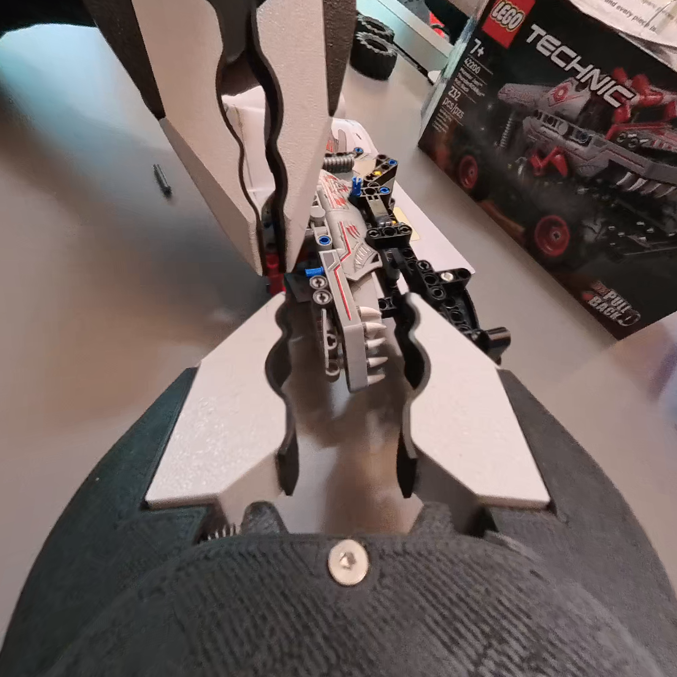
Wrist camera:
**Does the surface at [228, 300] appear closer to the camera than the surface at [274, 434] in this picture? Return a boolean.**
false

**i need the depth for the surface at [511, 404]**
0.080 metres

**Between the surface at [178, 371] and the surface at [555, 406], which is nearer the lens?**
the surface at [178, 371]

